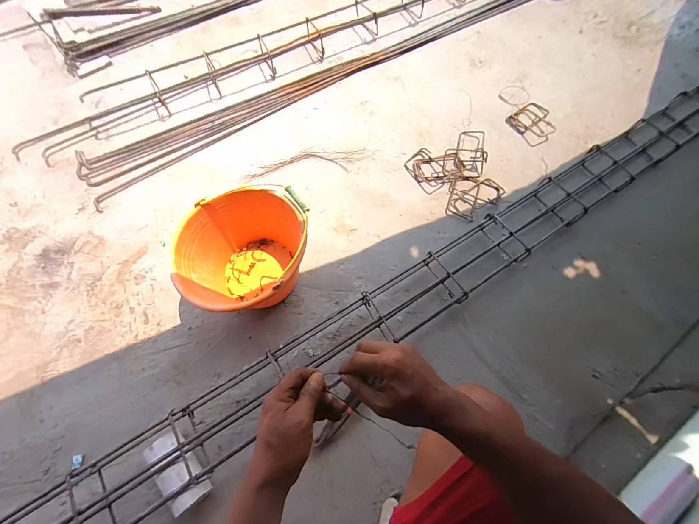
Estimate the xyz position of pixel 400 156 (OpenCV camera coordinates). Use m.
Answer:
(0.178, -0.373, 1.053)

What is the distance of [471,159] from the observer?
3.379 ft

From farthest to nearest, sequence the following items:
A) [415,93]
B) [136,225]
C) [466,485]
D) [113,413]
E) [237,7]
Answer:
[237,7]
[415,93]
[136,225]
[113,413]
[466,485]

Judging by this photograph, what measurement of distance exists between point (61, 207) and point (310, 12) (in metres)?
1.279

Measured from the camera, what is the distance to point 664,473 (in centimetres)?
70.8

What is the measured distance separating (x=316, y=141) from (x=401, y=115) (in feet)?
1.160

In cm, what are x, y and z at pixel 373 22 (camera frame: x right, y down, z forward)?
(10.2, -104.0, 129.7)

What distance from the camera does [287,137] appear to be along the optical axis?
107.5 centimetres

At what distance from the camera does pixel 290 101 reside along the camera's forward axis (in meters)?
1.161

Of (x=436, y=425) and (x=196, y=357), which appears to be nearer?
(x=436, y=425)

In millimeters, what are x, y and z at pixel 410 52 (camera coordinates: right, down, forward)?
(259, -886, 1264)

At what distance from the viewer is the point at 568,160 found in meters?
1.031

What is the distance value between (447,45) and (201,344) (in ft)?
4.989

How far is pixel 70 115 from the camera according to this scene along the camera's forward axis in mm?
1118

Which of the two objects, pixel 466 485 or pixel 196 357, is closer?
pixel 466 485

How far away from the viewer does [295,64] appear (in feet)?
4.025

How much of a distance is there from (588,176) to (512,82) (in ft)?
1.726

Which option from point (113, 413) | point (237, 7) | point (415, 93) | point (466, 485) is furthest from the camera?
point (237, 7)

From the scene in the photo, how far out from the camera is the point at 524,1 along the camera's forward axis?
1.472 m

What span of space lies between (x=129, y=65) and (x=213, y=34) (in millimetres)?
370

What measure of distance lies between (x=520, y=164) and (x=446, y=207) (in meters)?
0.315

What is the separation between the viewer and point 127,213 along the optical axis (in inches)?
37.61

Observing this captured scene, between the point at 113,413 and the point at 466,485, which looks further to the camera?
the point at 113,413
